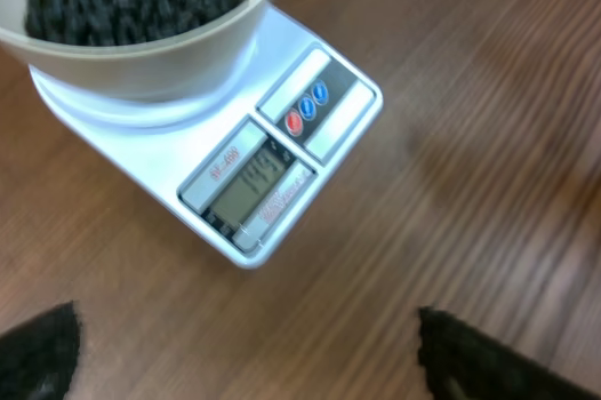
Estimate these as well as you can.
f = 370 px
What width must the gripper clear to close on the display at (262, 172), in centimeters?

2.1 cm

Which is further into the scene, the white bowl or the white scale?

the white scale

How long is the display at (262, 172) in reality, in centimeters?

5.2 cm

